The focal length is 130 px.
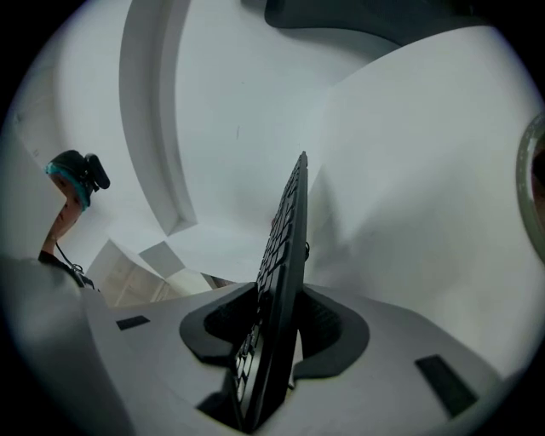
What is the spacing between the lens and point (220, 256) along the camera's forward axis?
0.700 meters

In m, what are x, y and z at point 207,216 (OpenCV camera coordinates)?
(-0.421, -0.009, 0.756)

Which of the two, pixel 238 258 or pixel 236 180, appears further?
pixel 238 258

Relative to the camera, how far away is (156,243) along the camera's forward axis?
0.664 metres

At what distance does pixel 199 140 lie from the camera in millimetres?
451

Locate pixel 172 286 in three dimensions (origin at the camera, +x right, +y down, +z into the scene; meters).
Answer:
(-2.504, 1.681, 2.459)

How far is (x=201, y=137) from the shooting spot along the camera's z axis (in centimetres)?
44.4

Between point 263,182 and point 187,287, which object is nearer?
point 263,182

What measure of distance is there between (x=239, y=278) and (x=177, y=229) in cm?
55.8

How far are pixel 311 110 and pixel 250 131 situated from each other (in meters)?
0.227

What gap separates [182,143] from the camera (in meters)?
0.460

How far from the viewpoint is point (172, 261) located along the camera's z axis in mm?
842

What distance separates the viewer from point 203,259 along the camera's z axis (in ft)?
2.542

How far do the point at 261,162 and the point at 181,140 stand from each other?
383mm

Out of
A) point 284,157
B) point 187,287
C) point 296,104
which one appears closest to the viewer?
point 296,104

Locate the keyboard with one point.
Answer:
[285, 248]

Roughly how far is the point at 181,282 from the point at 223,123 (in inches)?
94.55

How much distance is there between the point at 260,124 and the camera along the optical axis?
404mm
